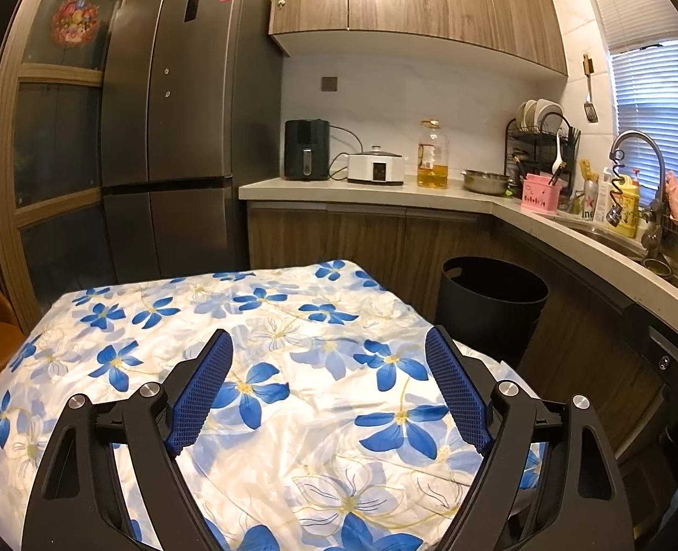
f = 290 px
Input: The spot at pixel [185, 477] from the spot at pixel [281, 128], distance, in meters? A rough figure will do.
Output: Approximately 1.60 meters.
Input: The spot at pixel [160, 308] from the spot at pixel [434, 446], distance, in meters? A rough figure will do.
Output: Approximately 0.49 meters.
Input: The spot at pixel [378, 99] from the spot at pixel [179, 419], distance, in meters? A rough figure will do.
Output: Approximately 1.62 meters.
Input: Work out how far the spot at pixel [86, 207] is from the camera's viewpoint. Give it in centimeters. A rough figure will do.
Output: Approximately 90 centimeters.
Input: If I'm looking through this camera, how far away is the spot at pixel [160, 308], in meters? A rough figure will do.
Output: Approximately 0.45 meters.
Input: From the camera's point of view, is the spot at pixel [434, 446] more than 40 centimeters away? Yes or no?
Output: No.
